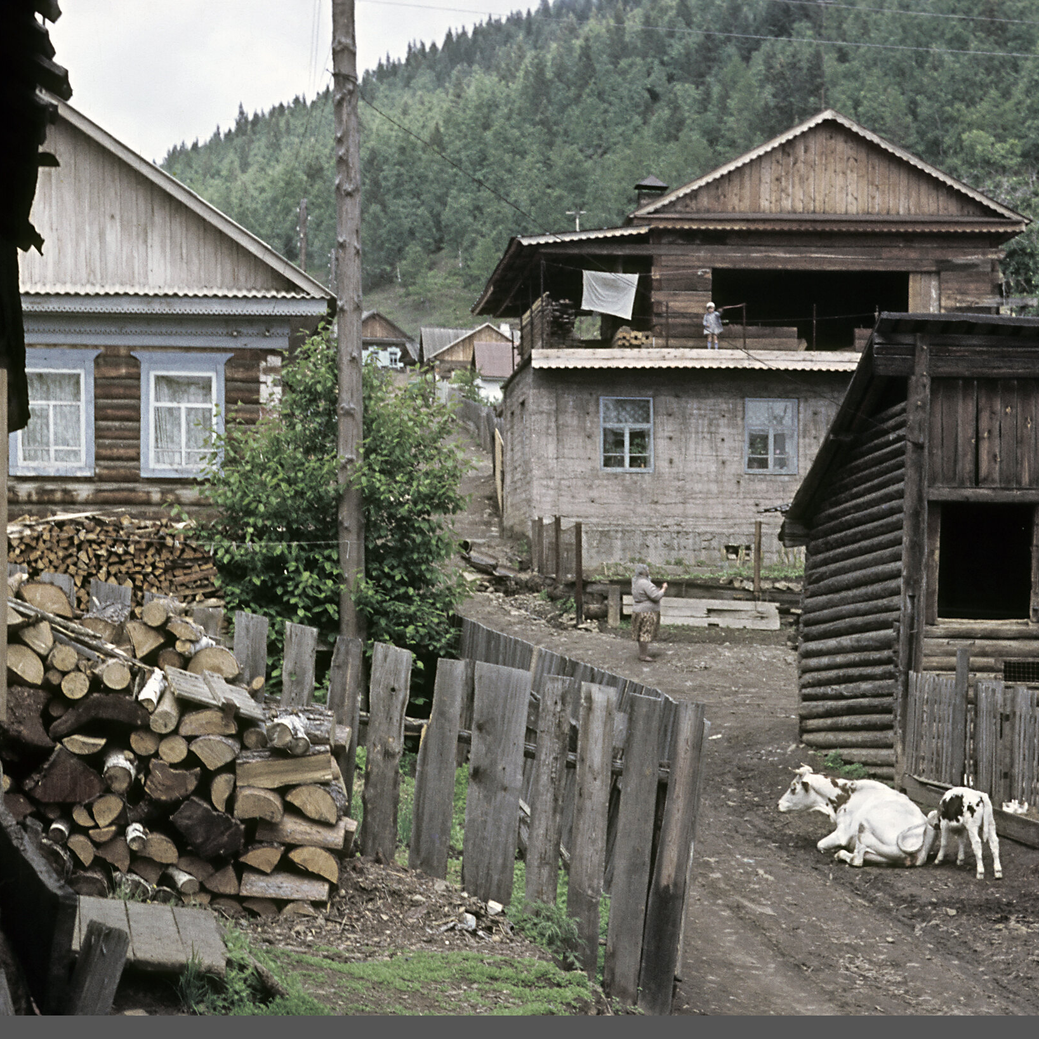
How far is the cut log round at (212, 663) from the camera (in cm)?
921.9
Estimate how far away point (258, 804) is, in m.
8.070
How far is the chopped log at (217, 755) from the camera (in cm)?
800.0
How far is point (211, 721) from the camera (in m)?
8.055
